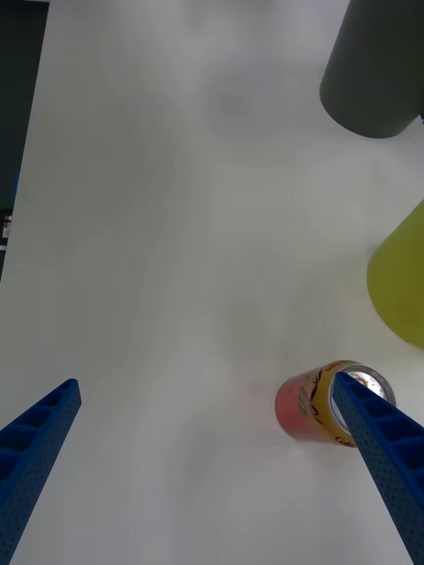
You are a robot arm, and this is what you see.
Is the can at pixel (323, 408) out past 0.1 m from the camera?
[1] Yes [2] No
[1] Yes
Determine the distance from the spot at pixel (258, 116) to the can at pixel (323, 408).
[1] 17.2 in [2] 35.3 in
[1] 17.2 in
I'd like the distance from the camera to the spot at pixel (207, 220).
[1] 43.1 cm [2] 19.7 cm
[1] 43.1 cm
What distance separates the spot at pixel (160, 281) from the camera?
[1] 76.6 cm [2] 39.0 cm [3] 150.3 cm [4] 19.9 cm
[2] 39.0 cm
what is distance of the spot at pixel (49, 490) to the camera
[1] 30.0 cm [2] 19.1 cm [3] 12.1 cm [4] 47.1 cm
[1] 30.0 cm
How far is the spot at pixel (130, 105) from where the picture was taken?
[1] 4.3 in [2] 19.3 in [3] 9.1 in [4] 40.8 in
[2] 19.3 in
